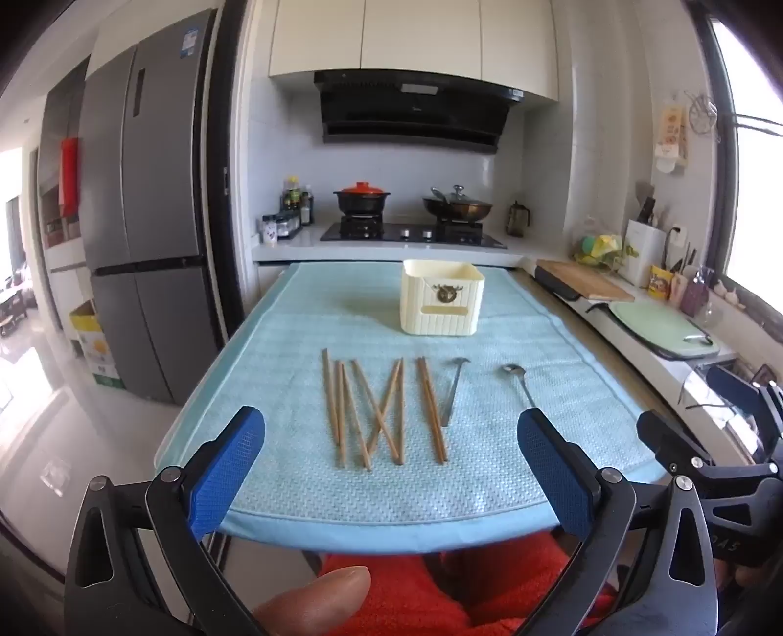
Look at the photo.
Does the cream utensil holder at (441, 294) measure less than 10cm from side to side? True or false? false
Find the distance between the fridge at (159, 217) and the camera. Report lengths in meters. approx. 0.873m
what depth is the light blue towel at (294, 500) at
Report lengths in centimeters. approx. 28.4cm
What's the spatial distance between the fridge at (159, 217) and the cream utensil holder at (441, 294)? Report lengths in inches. approx. 43.3in
